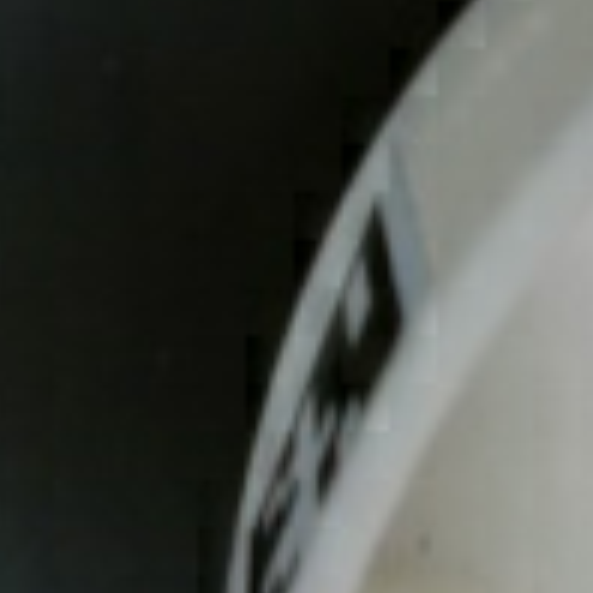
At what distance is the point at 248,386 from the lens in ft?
0.35

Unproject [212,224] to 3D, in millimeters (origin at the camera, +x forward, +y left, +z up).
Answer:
(105, 9, 4)

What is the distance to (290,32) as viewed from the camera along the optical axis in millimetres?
101

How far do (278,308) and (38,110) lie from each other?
0.092ft

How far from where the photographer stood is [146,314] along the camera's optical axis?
10.6 centimetres

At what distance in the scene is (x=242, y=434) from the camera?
0.11m

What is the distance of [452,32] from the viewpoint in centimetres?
9.9

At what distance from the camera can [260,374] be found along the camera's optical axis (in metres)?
0.11

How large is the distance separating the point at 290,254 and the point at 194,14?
0.058 ft

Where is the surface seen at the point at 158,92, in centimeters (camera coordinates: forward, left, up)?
(10.2, 1.5, 1.2)

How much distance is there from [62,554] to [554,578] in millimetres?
58

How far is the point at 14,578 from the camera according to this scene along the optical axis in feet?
0.36

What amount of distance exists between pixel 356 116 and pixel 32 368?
3.9cm

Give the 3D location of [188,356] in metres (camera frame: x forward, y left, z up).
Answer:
(0.107, 0.012, -0.004)

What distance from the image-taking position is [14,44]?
10.2 centimetres

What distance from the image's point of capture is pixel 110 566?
0.364 feet

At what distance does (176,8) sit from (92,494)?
33 millimetres
